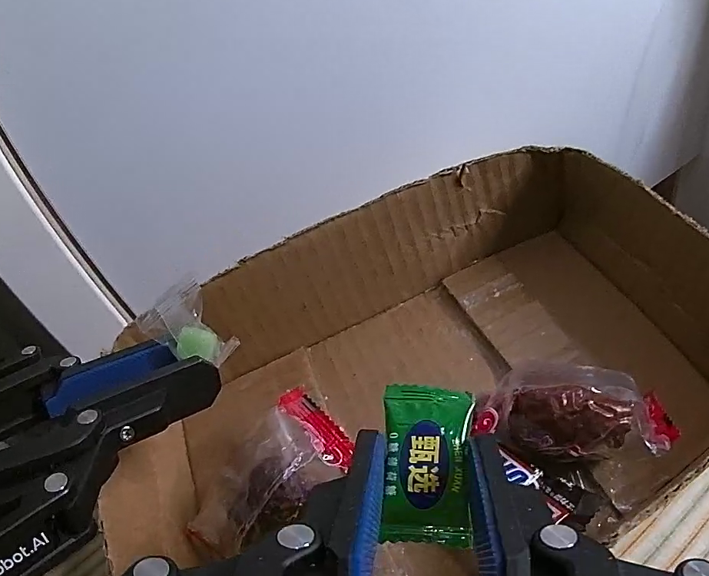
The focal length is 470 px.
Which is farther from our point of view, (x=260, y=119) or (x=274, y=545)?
(x=260, y=119)

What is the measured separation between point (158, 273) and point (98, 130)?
8.7 cm

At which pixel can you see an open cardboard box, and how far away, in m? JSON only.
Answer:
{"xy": [647, 242], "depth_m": 0.190}

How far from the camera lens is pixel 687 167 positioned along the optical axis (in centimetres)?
49.6

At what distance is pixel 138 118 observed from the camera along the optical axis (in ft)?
0.654

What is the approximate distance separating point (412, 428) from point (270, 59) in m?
0.189

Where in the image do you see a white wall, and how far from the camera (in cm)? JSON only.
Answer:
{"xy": [339, 34], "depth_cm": 22.4}

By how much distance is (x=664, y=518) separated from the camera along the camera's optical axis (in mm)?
141

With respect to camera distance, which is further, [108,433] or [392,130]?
[392,130]

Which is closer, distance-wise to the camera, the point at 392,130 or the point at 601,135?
the point at 392,130

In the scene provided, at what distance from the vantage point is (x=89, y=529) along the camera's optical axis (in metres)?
0.097

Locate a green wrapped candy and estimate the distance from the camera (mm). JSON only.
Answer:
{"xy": [424, 480], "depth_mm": 108}

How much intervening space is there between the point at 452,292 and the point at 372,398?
0.070m

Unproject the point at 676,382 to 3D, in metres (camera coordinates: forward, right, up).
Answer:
(0.174, 0.144, -0.041)

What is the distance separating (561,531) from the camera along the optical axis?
7.1cm

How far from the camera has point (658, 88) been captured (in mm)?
366

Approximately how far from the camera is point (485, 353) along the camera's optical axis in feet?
0.706

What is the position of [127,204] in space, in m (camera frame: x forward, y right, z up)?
(0.219, -0.116, 0.044)

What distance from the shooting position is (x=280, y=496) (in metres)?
0.156

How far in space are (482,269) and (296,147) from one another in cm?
12.2
